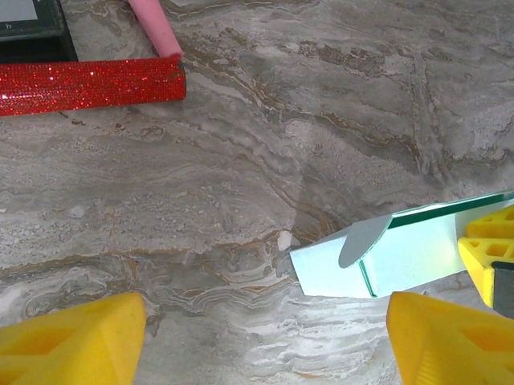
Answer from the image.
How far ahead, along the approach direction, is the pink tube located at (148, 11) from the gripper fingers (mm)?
284 millimeters
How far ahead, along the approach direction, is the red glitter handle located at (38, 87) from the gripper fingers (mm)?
185 millimeters
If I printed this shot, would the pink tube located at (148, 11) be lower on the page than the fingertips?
No
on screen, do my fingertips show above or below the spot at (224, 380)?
Above
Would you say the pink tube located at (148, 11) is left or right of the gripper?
Left
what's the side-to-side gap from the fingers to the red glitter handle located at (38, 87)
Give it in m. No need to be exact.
Left by 0.18 meters
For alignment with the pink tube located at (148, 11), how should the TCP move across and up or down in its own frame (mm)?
Left by 115 millimeters and up by 101 millimeters
